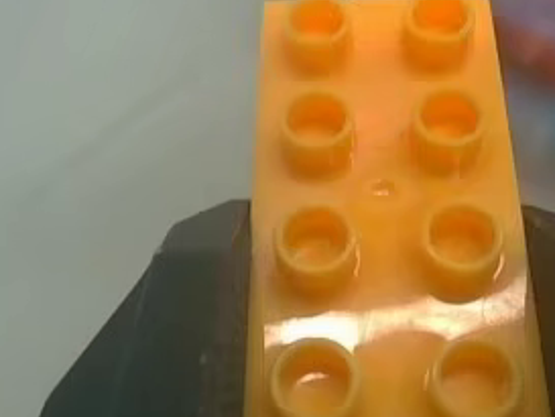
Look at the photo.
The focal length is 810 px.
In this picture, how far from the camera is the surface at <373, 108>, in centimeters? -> 10.1cm
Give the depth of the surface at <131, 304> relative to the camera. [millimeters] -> 74mm
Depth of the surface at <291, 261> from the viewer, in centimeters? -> 8.7cm
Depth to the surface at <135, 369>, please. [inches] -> 2.6in
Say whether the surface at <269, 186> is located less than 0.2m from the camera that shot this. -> yes
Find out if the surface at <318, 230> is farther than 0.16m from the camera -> no
